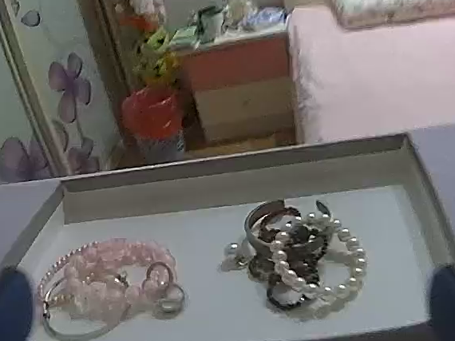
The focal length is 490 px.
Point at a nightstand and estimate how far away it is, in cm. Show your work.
Pixel: (236, 76)
Edge pixels: (231, 32), (247, 136)
Size in the image = sqrt((247 - 231)^2 + (136 - 32)^2) = 105 px
Real size ≈ 46.2 cm
Distance = focal length * real size / size in the image = 490 * 46.2 / 105 = 215.6 cm
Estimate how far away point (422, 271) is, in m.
0.290
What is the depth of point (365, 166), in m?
0.396
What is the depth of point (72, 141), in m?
1.846
